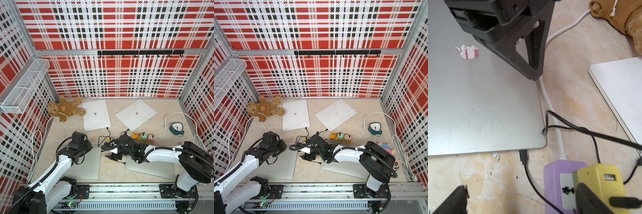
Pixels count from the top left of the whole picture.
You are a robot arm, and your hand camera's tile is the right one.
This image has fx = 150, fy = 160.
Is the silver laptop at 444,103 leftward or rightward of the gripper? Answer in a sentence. To center on the silver laptop at 444,103, the arm must translate left.
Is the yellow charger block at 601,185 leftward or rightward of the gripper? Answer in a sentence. To center on the yellow charger block at 601,185, the arm must translate right.
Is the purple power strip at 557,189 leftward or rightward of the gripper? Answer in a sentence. To center on the purple power strip at 557,189, the arm must translate right.
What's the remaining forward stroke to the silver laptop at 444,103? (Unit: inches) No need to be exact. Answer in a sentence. In the pointing direction, the distance still to close between the jaws and the silver laptop at 444,103 is 5 inches.
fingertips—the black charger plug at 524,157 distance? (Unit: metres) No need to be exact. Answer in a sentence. Right now, the black charger plug at 524,157 is 0.10 metres from the gripper tips.
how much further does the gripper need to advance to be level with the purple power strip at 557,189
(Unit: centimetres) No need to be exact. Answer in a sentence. Projected onto the approach axis, the distance from the fingertips to the purple power strip at 557,189 comes to 5 centimetres.
